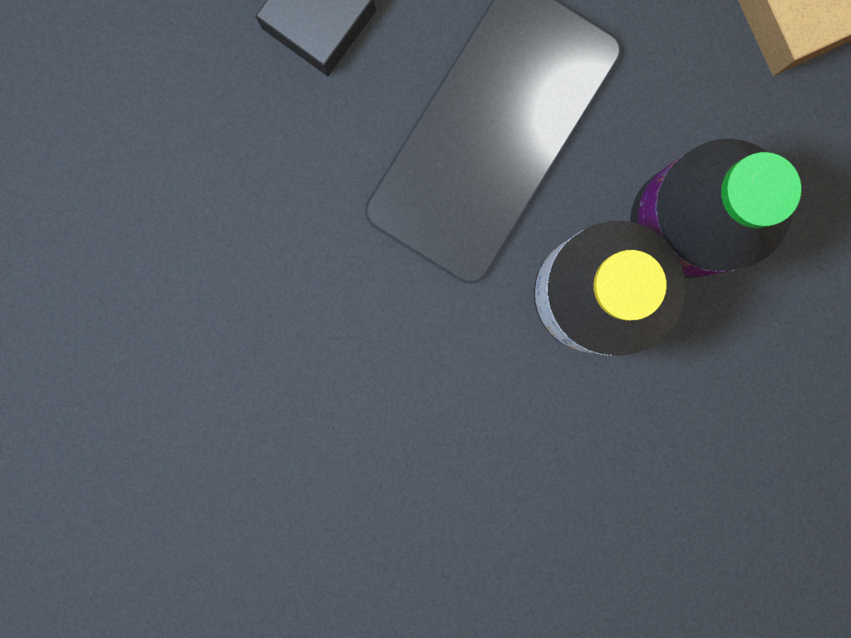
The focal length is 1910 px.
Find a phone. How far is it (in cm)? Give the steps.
Location: (493, 134)
Edge pixels: (417, 253), (570, 7)
Apparent size = √((570 - 417)² + (253 - 7)²) = 290 px
Real size ≈ 15.2 cm
Depth = focal length × real size / apparent size = 1910 × 15.2 / 290 = 100.1 cm
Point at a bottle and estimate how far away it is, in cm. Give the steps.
Location: (720, 205)
Edge pixels: (677, 158), (770, 254)
Apparent size = √((770 - 677)² + (254 - 158)²) = 134 px
Real size ≈ 6.0 cm
Depth = focal length × real size / apparent size = 1910 × 6.0 / 134 = 85.5 cm
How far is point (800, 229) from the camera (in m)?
1.01
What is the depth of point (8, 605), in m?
1.01
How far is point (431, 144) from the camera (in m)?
1.00
